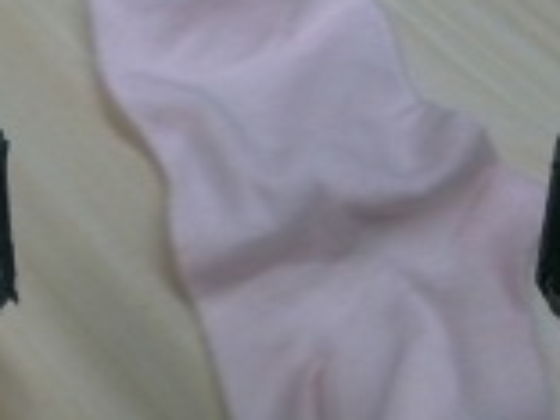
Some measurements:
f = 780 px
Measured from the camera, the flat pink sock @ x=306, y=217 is 7.7 in away.
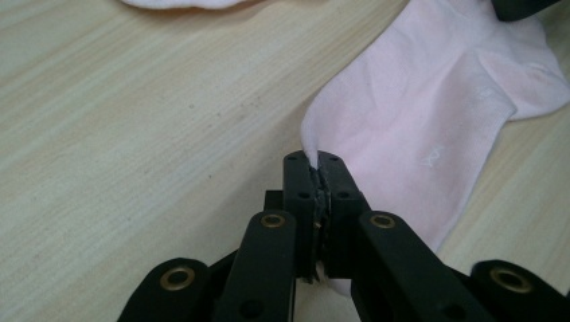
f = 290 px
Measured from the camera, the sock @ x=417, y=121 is 5.0 in away.
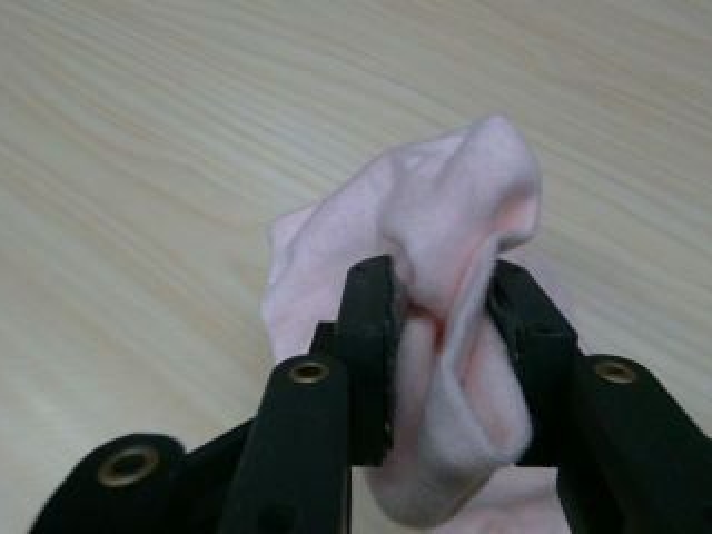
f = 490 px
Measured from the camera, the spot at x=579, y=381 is 2.6 in away.
